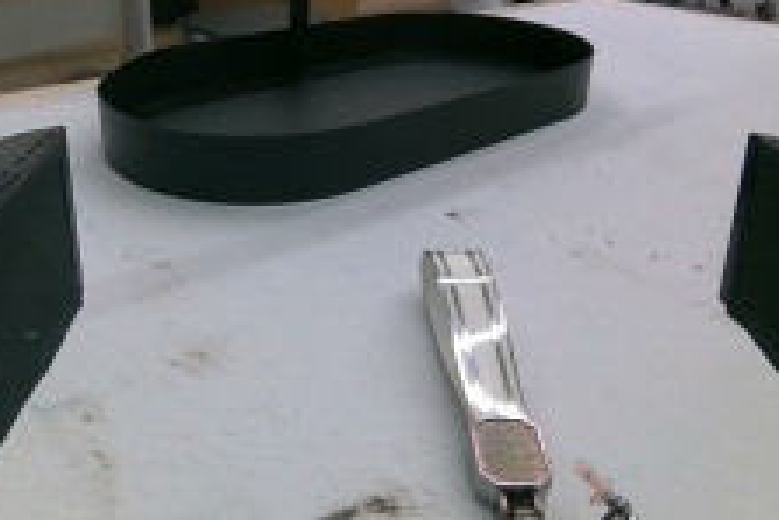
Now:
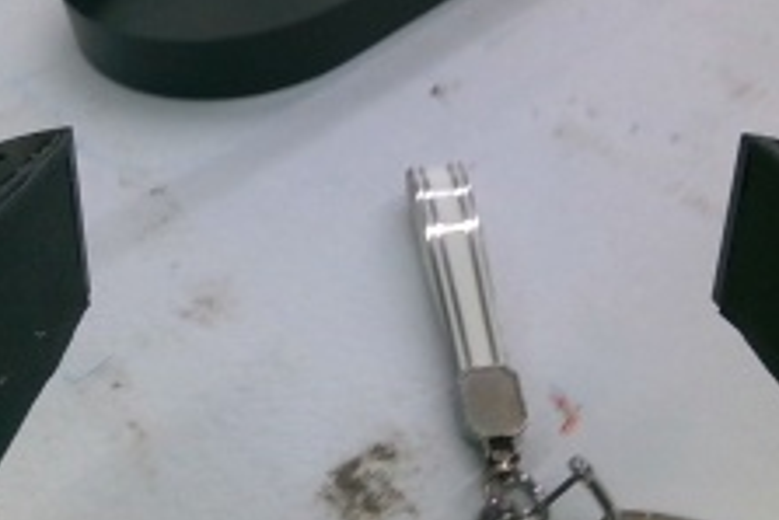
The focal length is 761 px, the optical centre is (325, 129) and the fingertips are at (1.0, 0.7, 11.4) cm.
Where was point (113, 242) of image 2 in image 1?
[108, 300]
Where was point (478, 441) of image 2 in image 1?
[494, 499]
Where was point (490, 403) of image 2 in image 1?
[507, 450]
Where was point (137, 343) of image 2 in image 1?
[117, 384]
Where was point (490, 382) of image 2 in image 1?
[507, 430]
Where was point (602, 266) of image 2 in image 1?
[627, 361]
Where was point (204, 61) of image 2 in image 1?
[227, 159]
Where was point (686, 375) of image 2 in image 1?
[727, 460]
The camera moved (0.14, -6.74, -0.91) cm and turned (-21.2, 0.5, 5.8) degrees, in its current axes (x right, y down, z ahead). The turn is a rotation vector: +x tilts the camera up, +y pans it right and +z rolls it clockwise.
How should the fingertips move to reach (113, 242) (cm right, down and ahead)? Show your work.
In image 1: (108, 300)
Lens distortion: small
With the camera's turn undone = (108, 300) rotated by (21.2, -0.5, -5.8) degrees = (109, 36)
Parallax in y = 36 - 242 = -206 px
Pixels from centre = 36 - 129 = -93 px
Depth = (focal length * move down - pixels from centre * move ahead) / parallax = (761 * (-6.74) - (-93) * (-0.91)) / (-206) = (-5129.14 - 84.63) / (-206) = -5213.77 / (-206) = 25.3 cm
Right of the camera = (x - centre x) * depth / focal length = (113 - 325) * 25.3 / 761 = -7.0 cm
Down from the camera = (y - centre y) * depth / focal length = (242 - 129) * 25.3 / 761 = 3.8 cm
Offset = (right, down, depth) - fingertips = (-7.0, 3.8, 25.3) - (1.0, 0.7, 11.4) = (-8.0, 3.1, 13.9) cm
Would the fingertips close on that exact spot? no
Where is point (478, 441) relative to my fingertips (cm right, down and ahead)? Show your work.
In image 1: (494, 499)
Lens distortion: small
With the camera's turn undone = (494, 499) rotated by (21.2, -0.5, -5.8) degrees = (491, 176)
Parallax in y = 176 - 441 = -265 px
Pixels from centre = 176 - 129 = 47 px
Depth = (focal length * move down - pixels from centre * move ahead) / parallax = (761 * (-6.74) - 47 * (-0.91)) / (-265) = (-5129.14 - (-42.77)) / (-265) = -5086.37 / (-265) = 19.2 cm
Right of the camera = (x - centre x) * depth / focal length = (478 - 325) * 19.2 / 761 = 3.9 cm
Down from the camera = (y - centre y) * depth / focal length = (441 - 129) * 19.2 / 761 = 7.9 cm
Offset = (right, down, depth) - fingertips = (3.9, 7.9, 19.2) - (1.0, 0.7, 11.4) = (2.9, 7.2, 7.8) cm
Would the fingertips close on that exact spot? no
